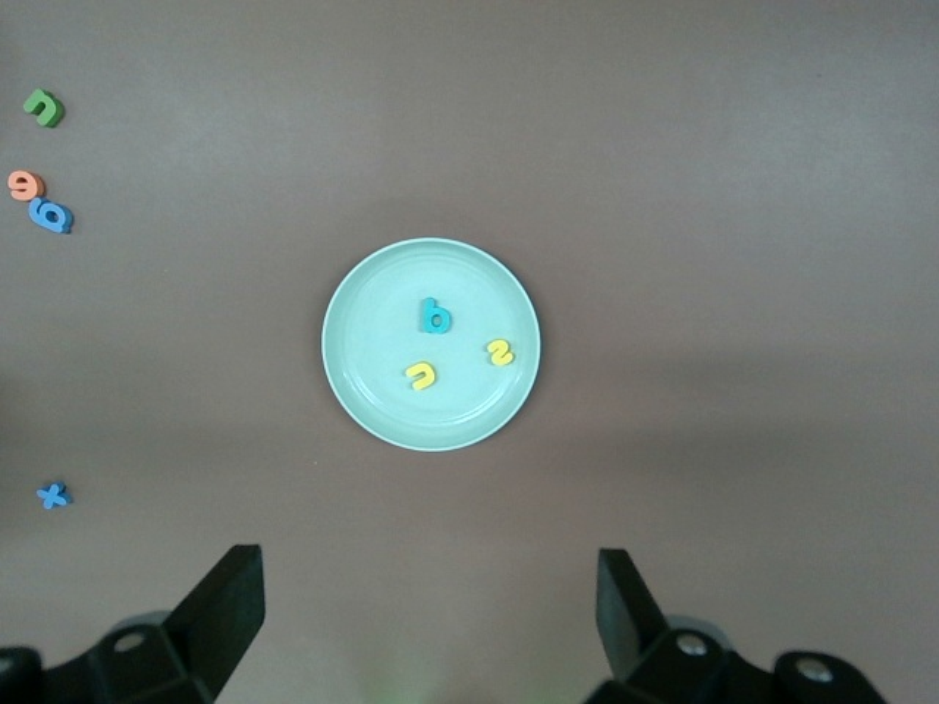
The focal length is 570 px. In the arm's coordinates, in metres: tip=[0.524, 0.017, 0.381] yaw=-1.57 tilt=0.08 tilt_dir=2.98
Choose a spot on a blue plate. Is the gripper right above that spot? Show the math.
Blue plate: at (383, 329)
Going straight down, the gripper lands at: (463, 338)
Offset right in the picture ≈ -0.074 m
Offset up in the picture ≈ 0.010 m
Picture right, in the arm's axes = (cos(yaw), sin(yaw)) = (cos(-1.57), sin(-1.57)) = (0.001, -1.000)
Picture up, in the arm's axes = (-sin(yaw), cos(yaw)) = (1.000, 0.001)
Move = offset right × picture right + offset up × picture up = -0.074 × (0.001, -1.000) + 0.010 × (1.000, 0.001) = (0.010, 0.074) m
Goal = tip + move = (0.524, 0.017) + (0.010, 0.074) = (0.534, 0.091) m
Length of the move = √(0.010² + 0.074²) = 0.075 m
Lined up (within 0.02 m)? 0.075 ≥ 0.02, so no
